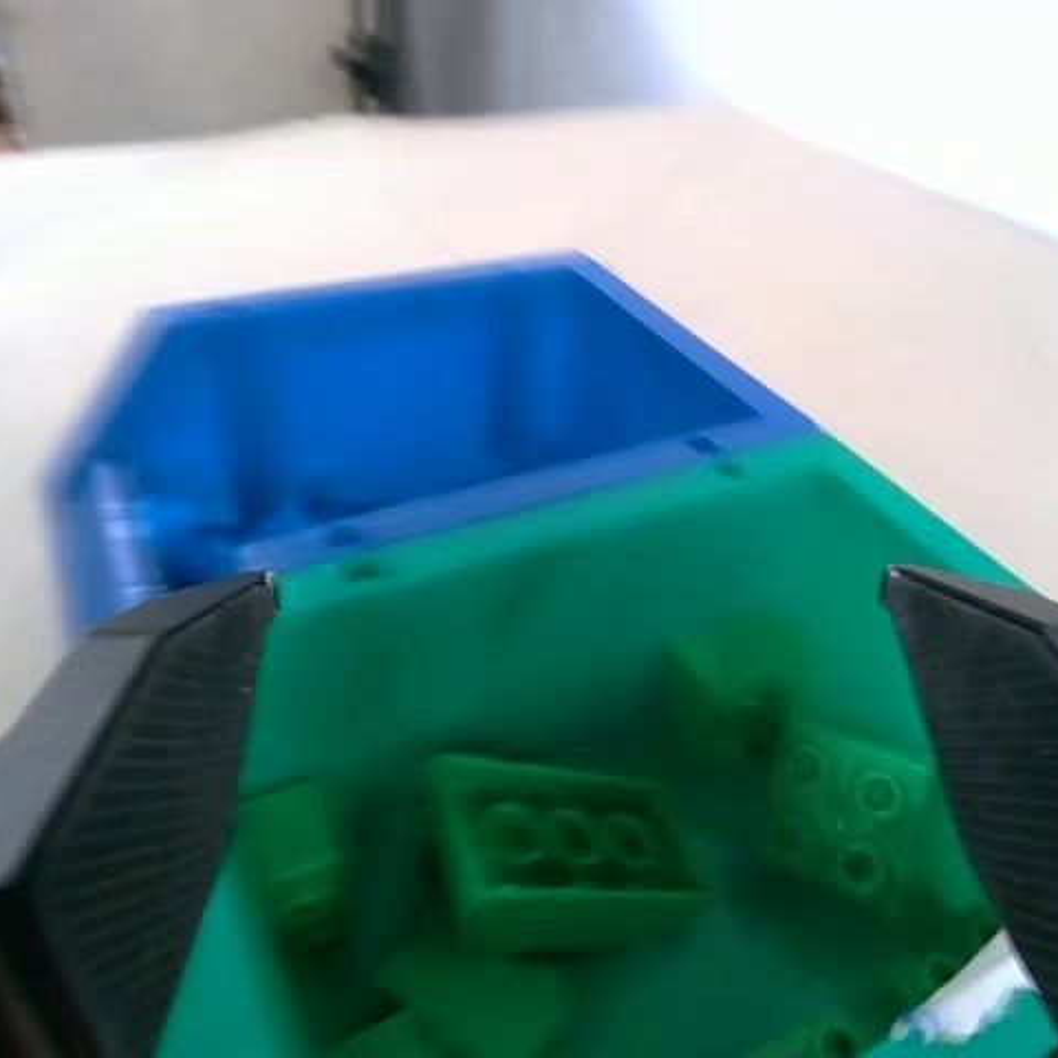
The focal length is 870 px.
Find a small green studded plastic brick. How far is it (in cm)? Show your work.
Position in the image: (567, 860)
Opposite edges: (568, 770), (568, 948)
Apparent size = 948 - 770 = 178 px
Actual size ~ 3.4 cm
Depth = focal length * actual size / apparent size = 870 * 3.4 / 178 = 16.6 cm
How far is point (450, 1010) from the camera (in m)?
0.156
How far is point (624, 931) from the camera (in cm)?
17.6
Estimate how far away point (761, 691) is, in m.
0.205
